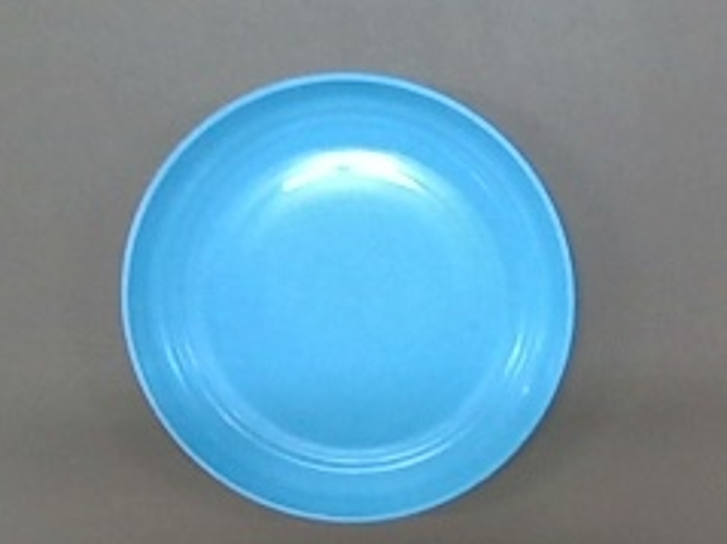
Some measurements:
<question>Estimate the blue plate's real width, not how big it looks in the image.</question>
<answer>0.200 m.</answer>
